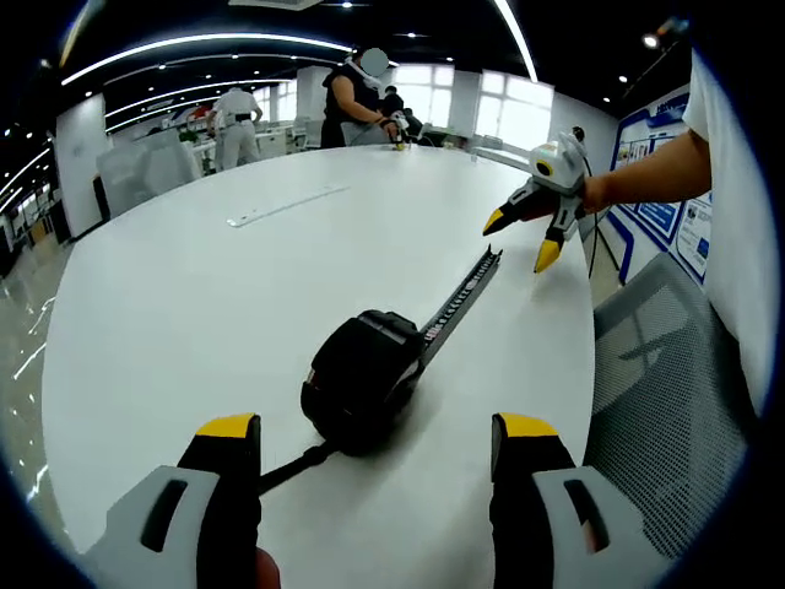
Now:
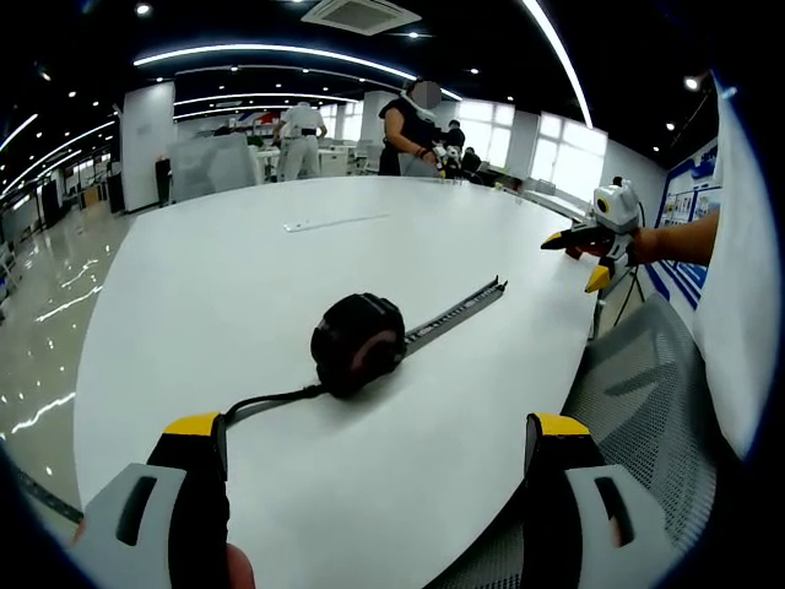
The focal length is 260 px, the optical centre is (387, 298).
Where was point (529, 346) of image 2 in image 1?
[544, 323]
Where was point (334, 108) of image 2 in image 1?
[267, 91]
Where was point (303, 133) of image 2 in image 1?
[238, 119]
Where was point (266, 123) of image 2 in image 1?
[200, 117]
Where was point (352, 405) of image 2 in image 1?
[376, 458]
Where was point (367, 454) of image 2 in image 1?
[416, 516]
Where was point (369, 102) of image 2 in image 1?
[303, 79]
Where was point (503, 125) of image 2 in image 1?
[443, 86]
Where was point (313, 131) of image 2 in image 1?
[248, 116]
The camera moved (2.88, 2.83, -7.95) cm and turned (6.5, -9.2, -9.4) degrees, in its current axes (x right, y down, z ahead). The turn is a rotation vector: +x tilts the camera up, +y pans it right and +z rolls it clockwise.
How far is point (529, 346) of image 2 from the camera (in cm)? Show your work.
Match in image 1: (544, 323)
Lens distortion: too large to triangulate
Depth by eye ≈ 31.7 cm
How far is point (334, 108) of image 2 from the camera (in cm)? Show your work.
Match in image 1: (267, 91)
Lens distortion: too large to triangulate
Depth by eye ≈ 550.2 cm
